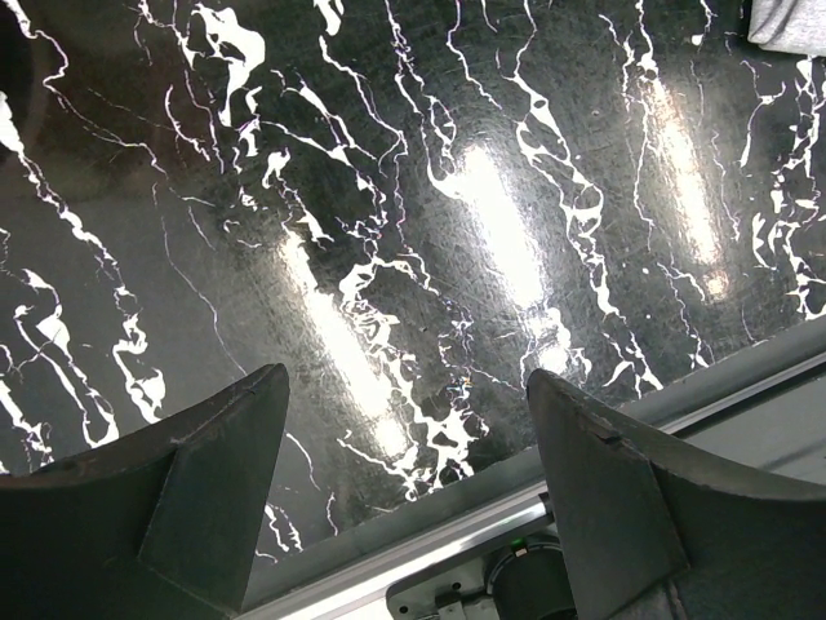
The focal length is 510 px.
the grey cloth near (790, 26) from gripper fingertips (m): 0.289
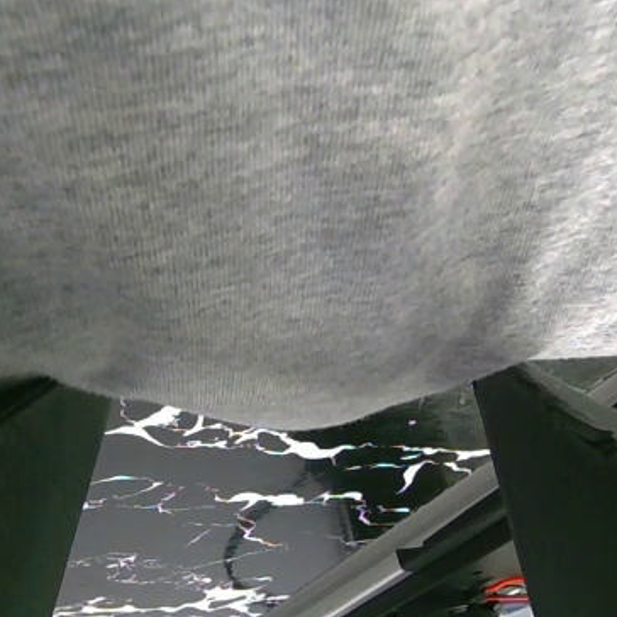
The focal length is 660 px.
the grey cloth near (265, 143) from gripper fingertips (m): 0.080
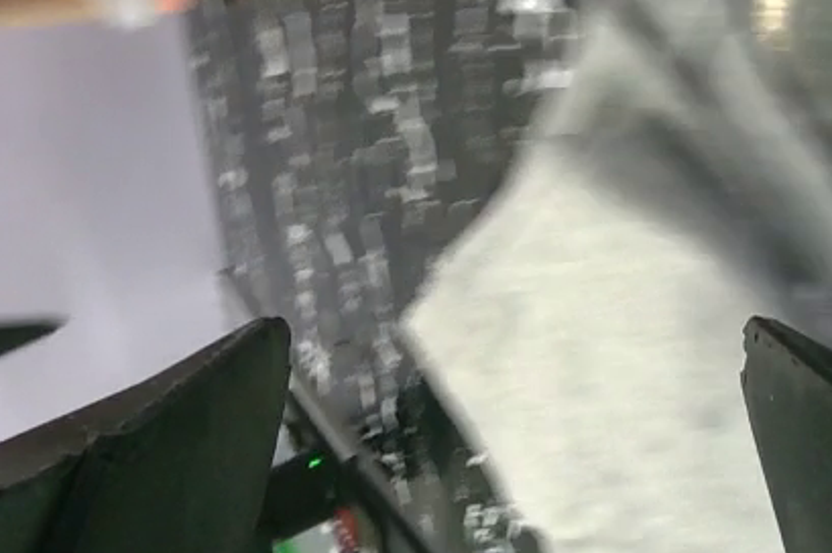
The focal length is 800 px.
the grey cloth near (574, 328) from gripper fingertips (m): 0.117
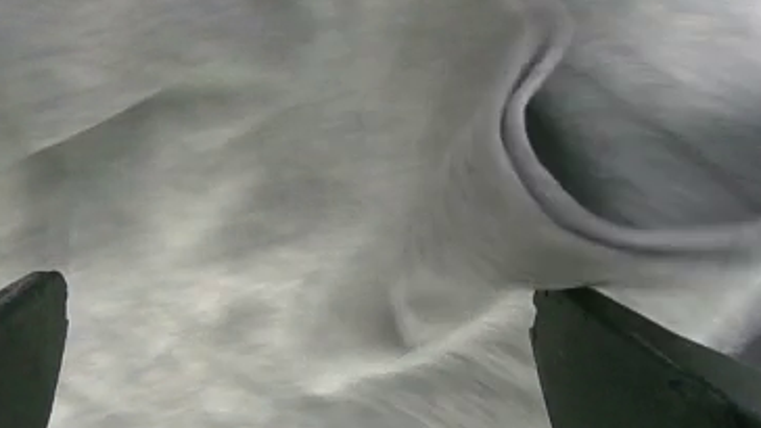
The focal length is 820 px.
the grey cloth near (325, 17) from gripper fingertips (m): 0.051
